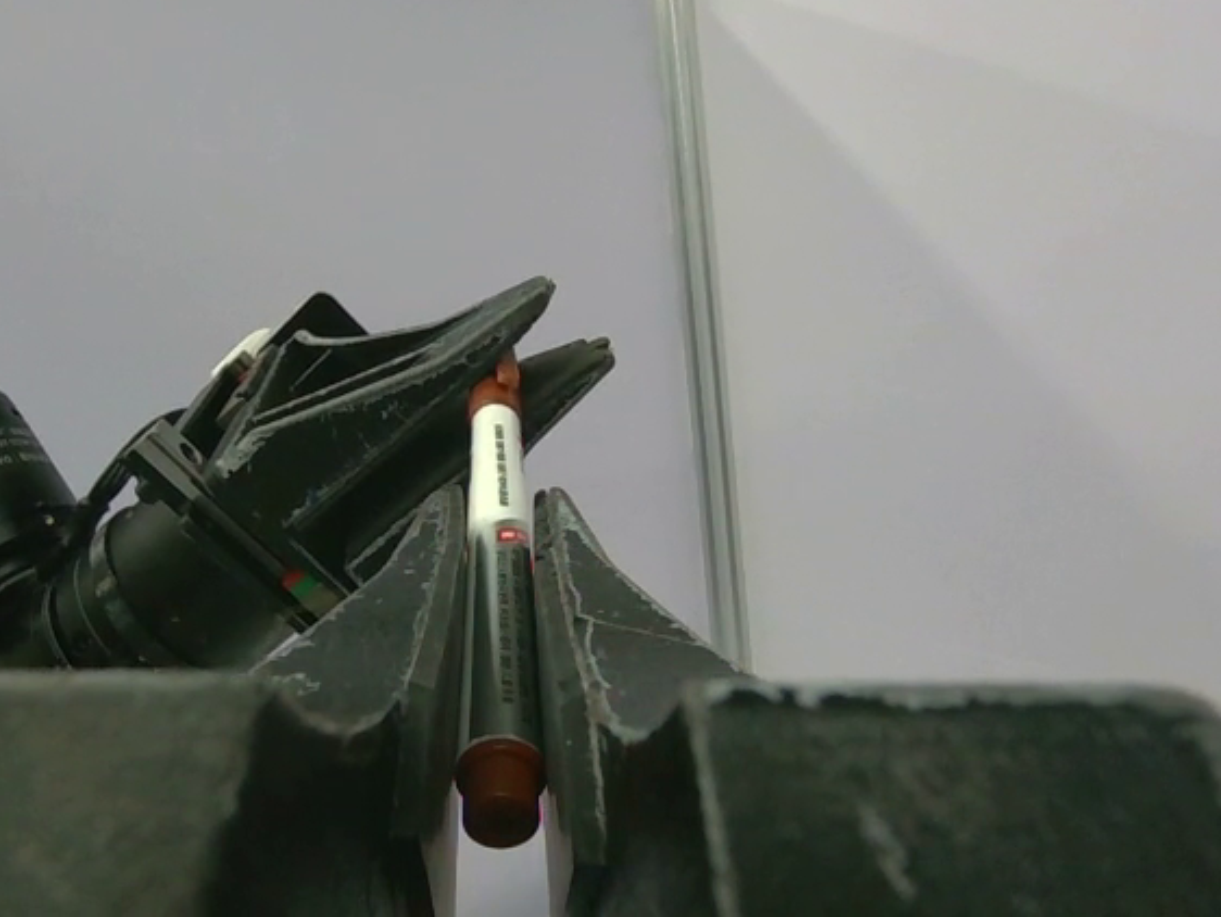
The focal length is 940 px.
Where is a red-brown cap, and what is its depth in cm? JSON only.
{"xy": [500, 763], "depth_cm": 10.0}
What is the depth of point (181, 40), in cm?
70.2
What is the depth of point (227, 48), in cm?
72.0
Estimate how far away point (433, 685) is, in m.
0.08
